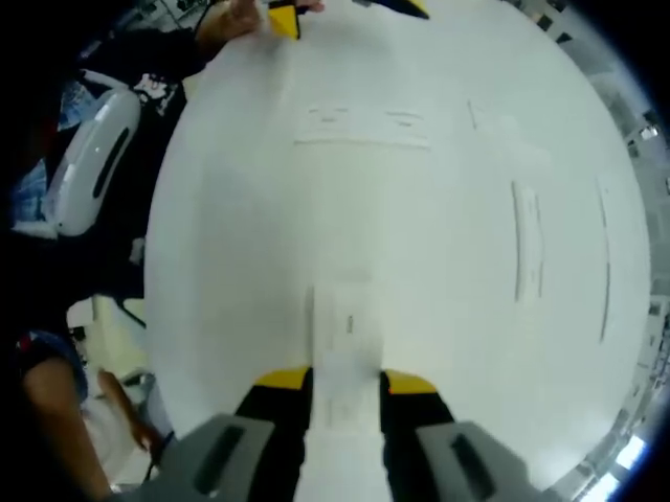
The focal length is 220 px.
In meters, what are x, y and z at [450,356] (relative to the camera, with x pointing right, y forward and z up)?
(0.077, 0.135, -0.064)

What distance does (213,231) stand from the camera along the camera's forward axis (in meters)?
0.141

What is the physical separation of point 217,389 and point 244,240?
0.123m

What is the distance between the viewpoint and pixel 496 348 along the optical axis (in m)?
0.134

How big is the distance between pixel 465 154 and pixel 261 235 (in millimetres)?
167

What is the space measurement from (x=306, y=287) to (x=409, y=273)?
67 millimetres

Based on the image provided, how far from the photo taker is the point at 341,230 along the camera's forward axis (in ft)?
0.456

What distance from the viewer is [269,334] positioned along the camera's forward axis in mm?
138

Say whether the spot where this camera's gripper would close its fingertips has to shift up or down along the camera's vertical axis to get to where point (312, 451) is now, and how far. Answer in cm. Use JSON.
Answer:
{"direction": "down", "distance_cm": 9.9}

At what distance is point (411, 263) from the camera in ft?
0.451

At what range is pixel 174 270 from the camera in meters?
0.140

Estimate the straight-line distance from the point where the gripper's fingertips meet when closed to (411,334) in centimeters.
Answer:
3.7

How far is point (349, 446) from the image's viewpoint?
0.439ft

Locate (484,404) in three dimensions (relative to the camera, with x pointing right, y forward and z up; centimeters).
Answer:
(12.1, 13.2, -11.9)

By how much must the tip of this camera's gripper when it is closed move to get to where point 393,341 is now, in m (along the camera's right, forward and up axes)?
(0.022, 0.008, 0.006)

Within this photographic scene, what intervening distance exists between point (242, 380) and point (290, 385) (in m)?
0.085

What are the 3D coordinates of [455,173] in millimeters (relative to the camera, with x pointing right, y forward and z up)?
(84, 139, 70)

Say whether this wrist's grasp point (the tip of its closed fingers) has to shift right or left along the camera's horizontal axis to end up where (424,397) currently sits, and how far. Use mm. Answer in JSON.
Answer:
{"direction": "right", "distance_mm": 22}

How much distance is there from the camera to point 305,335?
13.7 centimetres

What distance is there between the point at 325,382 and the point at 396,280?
2.98 inches

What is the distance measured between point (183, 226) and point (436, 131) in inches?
8.48

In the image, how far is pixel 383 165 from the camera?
0.140 m
